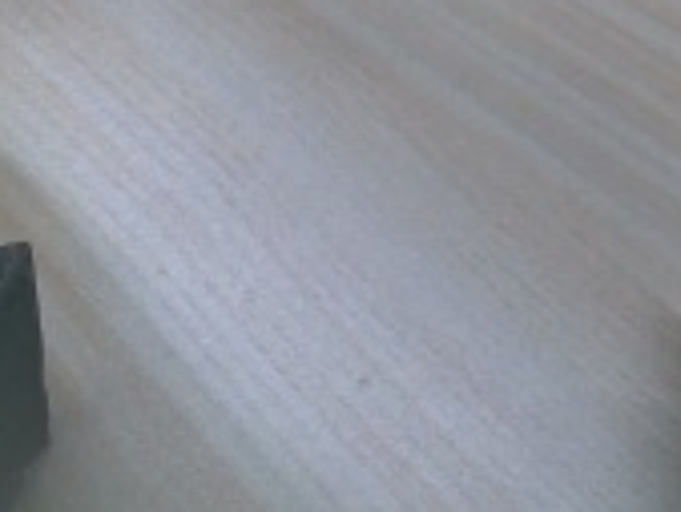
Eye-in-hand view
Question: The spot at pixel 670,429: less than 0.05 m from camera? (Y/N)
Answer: N

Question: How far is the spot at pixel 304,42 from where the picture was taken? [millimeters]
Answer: About 129 mm

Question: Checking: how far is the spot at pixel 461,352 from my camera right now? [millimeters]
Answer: About 107 mm

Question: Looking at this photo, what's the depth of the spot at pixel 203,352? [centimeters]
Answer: About 10.6 cm

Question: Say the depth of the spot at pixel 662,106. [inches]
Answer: About 4.9 in

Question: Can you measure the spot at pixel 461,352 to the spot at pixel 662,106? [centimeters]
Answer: About 4.9 cm

